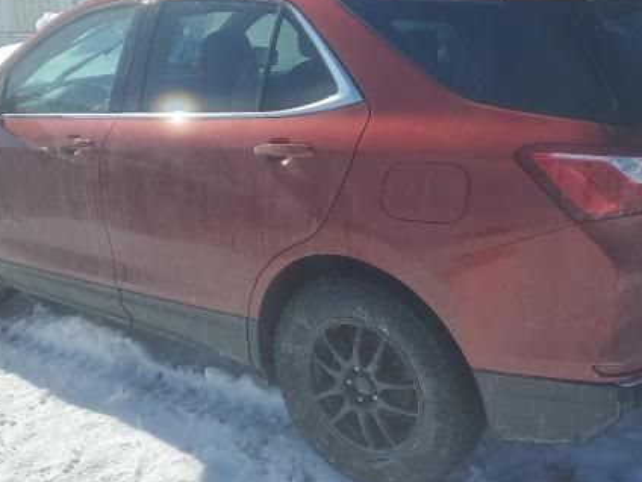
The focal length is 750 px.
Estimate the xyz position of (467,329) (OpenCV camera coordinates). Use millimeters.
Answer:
(449, 271, 2309)

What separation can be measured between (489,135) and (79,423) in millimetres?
2172

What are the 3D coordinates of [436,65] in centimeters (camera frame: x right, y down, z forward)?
(37, -56, 236)

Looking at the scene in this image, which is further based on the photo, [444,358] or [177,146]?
[177,146]

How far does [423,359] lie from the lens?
2439 millimetres

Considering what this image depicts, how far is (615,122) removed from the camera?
2.09 m

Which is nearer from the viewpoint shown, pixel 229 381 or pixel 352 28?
pixel 352 28

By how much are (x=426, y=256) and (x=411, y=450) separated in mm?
720

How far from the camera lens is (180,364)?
12.1ft

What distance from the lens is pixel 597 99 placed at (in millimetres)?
2118

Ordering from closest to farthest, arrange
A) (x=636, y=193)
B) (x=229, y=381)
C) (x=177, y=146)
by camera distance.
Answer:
1. (x=636, y=193)
2. (x=177, y=146)
3. (x=229, y=381)

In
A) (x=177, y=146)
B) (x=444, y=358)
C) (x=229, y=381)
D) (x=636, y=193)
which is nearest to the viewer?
(x=636, y=193)

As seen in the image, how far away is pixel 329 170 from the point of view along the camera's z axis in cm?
247

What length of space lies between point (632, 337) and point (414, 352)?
2.19 feet

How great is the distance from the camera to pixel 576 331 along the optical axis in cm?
214

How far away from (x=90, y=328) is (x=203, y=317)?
124 centimetres

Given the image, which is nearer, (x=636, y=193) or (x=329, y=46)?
(x=636, y=193)

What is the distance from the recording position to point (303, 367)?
2806 mm

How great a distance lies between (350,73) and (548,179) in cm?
79

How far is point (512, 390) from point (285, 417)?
48.1 inches

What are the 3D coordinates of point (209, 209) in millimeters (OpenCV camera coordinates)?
(-426, -120, 2864)

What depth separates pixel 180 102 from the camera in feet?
9.96

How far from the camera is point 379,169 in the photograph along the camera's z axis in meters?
2.36
